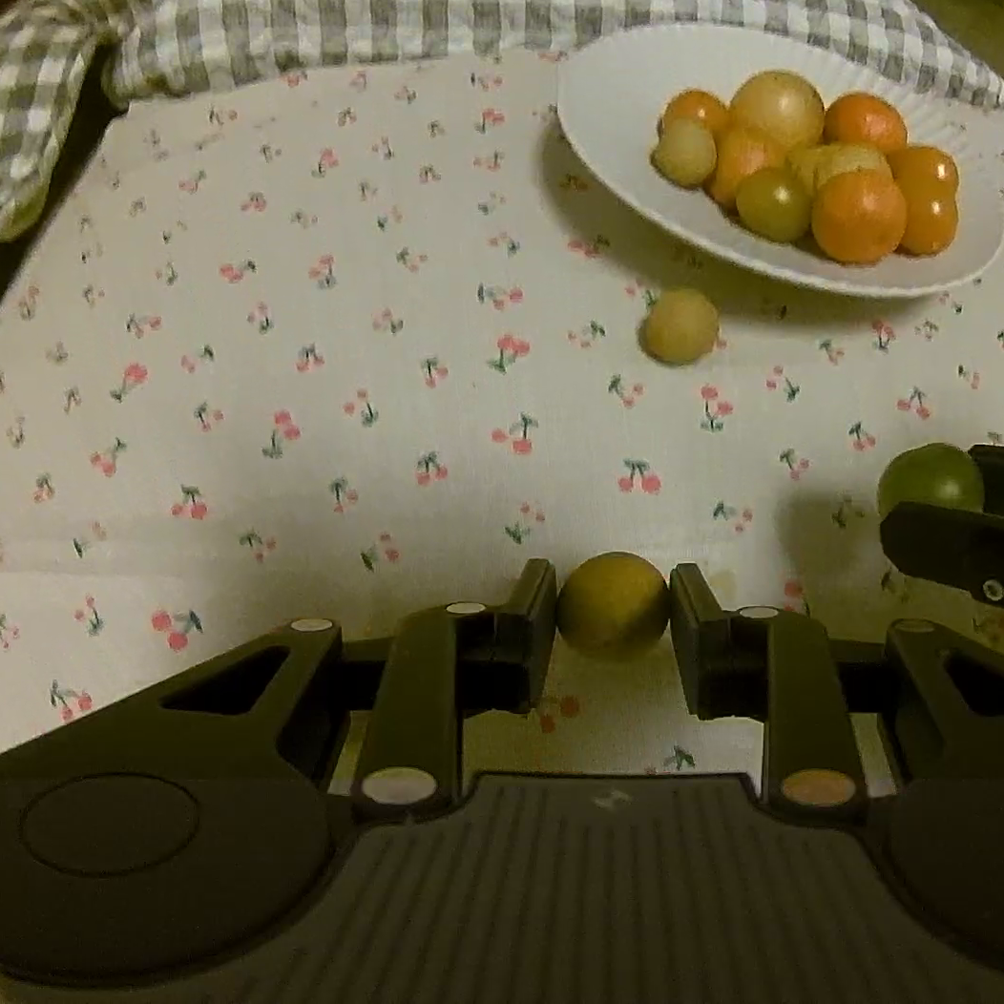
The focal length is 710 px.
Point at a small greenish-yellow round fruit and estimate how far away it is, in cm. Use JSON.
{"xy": [613, 600], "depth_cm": 14.3}
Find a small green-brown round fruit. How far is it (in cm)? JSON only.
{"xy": [681, 325], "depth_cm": 25.1}
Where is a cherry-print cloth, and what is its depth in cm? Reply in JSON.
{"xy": [316, 351], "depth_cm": 25.0}
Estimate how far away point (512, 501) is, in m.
0.225
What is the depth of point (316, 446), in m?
0.228
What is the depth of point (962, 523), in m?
0.139
